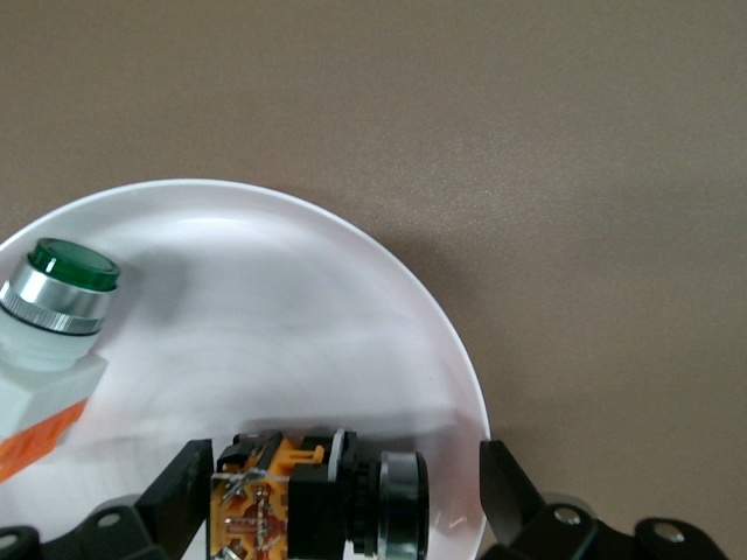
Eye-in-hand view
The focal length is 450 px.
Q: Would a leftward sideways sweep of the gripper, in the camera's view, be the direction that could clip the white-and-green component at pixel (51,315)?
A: yes
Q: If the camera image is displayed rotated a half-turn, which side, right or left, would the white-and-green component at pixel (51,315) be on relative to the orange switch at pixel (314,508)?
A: right
